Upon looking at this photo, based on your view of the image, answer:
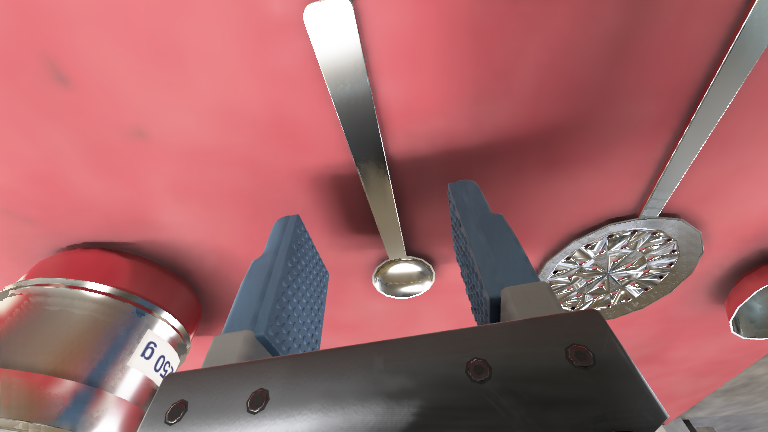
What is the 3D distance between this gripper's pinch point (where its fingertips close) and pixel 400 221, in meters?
0.037

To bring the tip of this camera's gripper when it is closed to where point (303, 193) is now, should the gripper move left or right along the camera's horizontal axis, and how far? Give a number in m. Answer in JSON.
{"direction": "left", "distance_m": 0.039}

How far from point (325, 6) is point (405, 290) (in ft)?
0.505

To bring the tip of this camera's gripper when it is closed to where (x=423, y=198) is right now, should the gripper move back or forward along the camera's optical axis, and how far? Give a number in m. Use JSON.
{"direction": "forward", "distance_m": 0.027}

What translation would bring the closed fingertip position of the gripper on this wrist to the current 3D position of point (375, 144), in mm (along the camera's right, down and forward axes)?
(-3, -38, 3)

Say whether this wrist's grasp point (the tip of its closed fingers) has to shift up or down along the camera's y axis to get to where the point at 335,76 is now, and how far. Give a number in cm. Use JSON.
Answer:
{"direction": "up", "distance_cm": 6.0}

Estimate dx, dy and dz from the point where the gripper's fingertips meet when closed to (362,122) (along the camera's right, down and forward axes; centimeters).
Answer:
(-0.8, -4.6, -0.3)

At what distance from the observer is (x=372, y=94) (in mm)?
125

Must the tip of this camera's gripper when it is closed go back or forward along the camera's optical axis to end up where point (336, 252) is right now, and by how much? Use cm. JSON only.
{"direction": "forward", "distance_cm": 4.9}

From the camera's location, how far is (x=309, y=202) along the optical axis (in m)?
0.157

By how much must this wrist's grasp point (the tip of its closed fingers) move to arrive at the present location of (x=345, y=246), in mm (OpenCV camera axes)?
(-21, 10, 46)

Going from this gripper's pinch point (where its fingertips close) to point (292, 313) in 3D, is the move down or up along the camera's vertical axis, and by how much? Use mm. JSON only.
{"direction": "down", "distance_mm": 24}

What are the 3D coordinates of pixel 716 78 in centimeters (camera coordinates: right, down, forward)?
(13.0, -5.4, 12.2)

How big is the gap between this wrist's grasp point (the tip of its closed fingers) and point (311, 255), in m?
0.030

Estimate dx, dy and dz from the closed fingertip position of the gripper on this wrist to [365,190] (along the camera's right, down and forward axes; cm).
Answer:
(-0.8, -2.0, 1.7)

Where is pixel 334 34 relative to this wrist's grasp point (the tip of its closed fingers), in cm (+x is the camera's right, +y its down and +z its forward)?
(-1.6, -7.1, -2.3)

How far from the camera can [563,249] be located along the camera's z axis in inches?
6.99

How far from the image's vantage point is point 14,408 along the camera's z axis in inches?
4.34
